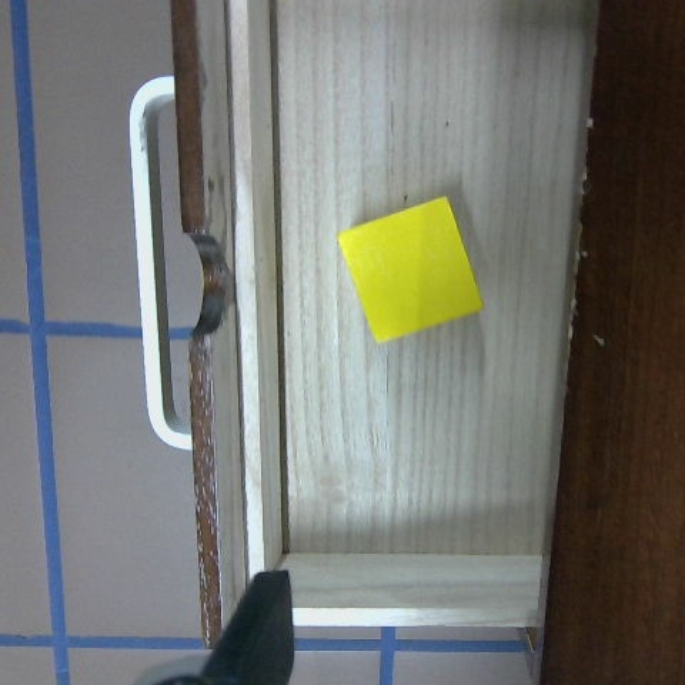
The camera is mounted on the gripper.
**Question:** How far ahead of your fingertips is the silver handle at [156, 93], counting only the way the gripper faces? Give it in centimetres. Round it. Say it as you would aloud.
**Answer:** Thirteen centimetres

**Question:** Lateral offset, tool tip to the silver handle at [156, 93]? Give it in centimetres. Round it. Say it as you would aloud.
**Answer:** Thirteen centimetres to the left

